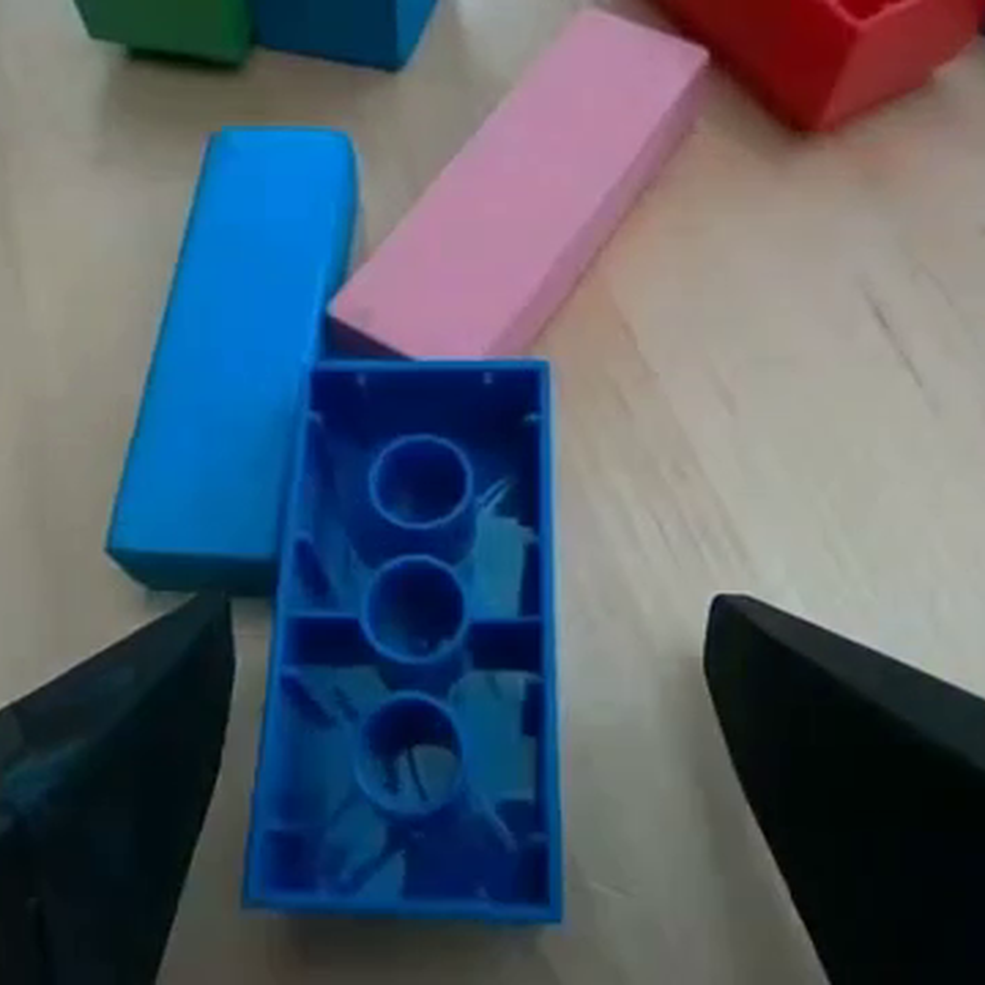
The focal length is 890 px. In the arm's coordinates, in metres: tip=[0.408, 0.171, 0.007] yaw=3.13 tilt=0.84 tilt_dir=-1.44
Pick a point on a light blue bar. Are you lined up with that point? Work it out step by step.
Light blue bar: pixel (231, 346)
Going straight down, the gripper lands at: (477, 642)
Offset right in the picture ~ -0.032 m
Offset up in the picture ~ 0.043 m
Picture right, in the arm's axes = (cos(yaw), sin(yaw)) = (cos(3.13), sin(3.13)) = (-1.000, 0.012)
Picture up, in the arm's axes = (-sin(yaw), cos(yaw)) = (-0.012, -1.000)
Move = offset right * picture right + offset up * picture up = -0.032 * (-1.000, 0.012) + 0.043 * (-0.012, -1.000) = (0.031, -0.043) m
New position = tip + move = (0.408, 0.171) + (0.031, -0.043) = (0.439, 0.128) m
Distance to move = sqrt(0.031**2 + (-0.043)**2) = 0.053 m
Lined up (within 0.02 m)? 0.053 >= 0.02, so no
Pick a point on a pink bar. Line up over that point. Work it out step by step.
Pink bar: pixel (521, 190)
Going straight down, the gripper lands at: (477, 642)
Offset right in the picture ~ 0.009 m
Offset up in the picture ~ 0.069 m
Picture right, in the arm's axes = (cos(yaw), sin(yaw)) = (cos(3.13), sin(3.13)) = (-1.000, 0.012)
Picture up, in the arm's axes = (-sin(yaw), cos(yaw)) = (-0.012, -1.000)
Move = offset right * picture right + offset up * picture up = 0.009 * (-1.000, 0.012) + 0.069 * (-0.012, -1.000) = (-0.010, -0.069) m
New position = tip + move = (0.408, 0.171) + (-0.010, -0.069) = (0.398, 0.102) m
Distance to move = sqrt((-0.010)**2 + (-0.069)**2) = 0.070 m
Lined up before moving (within 0.02 m)? 0.070 >= 0.02, so no
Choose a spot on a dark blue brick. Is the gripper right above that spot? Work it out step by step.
Dark blue brick: pixel (411, 671)
Going straight down, the gripper lands at: (477, 642)
Offset right in the picture ~ -0.007 m
Offset up in the picture ~ -0.006 m
Picture right, in the arm's axes = (cos(yaw), sin(yaw)) = (cos(3.13), sin(3.13)) = (-1.000, 0.012)
Picture up, in the arm's axes = (-sin(yaw), cos(yaw)) = (-0.012, -1.000)
Move = offset right * picture right + offset up * picture up = -0.007 * (-1.000, 0.012) + (-0.006) * (-0.012, -1.000) = (0.007, 0.006) m
New position = tip + move = (0.408, 0.171) + (0.007, 0.006) = (0.415, 0.177) m
Distance to move = sqrt(0.007**2 + 0.006**2) = 0.009 m
Lined up (within 0.02 m)? 0.009 < 0.02, so yes
